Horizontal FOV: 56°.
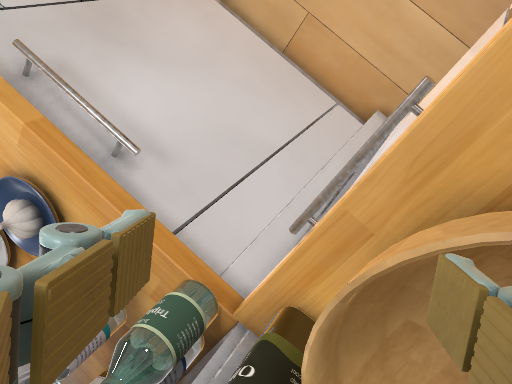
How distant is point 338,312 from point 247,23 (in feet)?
3.905

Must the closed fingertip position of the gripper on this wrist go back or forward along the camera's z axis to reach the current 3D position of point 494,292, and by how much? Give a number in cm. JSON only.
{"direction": "back", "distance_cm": 2.9}

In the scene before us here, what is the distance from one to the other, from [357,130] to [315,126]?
0.498 feet

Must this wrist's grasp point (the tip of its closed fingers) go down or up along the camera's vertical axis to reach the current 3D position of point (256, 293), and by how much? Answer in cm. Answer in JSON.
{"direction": "down", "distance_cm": 7.8}

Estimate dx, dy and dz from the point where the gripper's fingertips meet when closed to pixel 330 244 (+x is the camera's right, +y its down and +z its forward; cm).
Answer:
(5.9, 1.5, 26.9)

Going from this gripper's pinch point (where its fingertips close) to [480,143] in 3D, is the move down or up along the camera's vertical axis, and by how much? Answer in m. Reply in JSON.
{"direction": "up", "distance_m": 0.073}

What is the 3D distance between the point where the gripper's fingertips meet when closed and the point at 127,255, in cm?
6.6

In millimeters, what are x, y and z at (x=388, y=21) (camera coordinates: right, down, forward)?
(337, -434, 1214)

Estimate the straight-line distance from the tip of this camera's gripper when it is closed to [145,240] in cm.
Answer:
6.3

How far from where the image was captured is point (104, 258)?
0.158 metres

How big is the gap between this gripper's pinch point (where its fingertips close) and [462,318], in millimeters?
66

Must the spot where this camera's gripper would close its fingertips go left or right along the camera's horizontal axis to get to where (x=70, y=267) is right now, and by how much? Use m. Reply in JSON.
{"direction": "left", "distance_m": 0.067}

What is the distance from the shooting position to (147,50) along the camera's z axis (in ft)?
2.982

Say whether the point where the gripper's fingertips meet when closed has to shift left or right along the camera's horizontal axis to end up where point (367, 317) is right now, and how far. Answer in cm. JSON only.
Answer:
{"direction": "right", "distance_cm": 8.1}

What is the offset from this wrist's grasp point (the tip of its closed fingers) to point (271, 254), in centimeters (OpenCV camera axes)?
(0.9, 5.7, 51.2)

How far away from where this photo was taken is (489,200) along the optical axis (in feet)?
1.248

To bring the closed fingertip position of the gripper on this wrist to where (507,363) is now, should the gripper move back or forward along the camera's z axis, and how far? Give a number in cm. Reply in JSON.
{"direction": "back", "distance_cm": 5.6}

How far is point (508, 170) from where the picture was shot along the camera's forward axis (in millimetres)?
365

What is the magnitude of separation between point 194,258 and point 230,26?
29.97 inches

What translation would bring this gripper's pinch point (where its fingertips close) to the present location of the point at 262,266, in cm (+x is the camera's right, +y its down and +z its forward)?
(-0.5, 7.1, 48.6)
